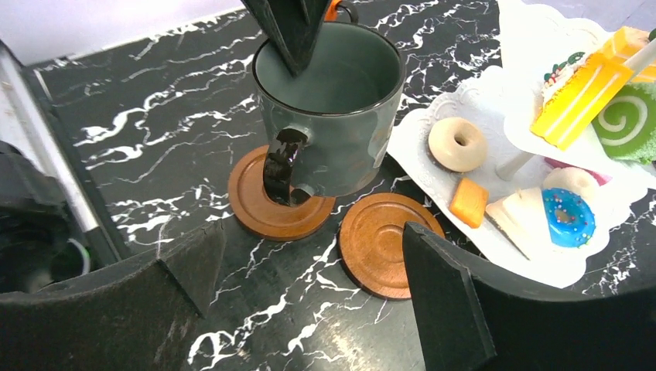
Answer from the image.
the brown saucer at [379, 214] left/right of gripper - right
end effector to the brown saucer at [379, 214] axial - 4.7 in
the beige donut at [456, 139] depth - 15.5 in
lateral gap from the jaws to the blue donut at [570, 216] - 10.4 in to the right
the blue donut at [570, 216] along-axis offset from fingertips - 4.6 in
TCP lateral offset to the beige donut at [456, 139] - 6.4 in to the right
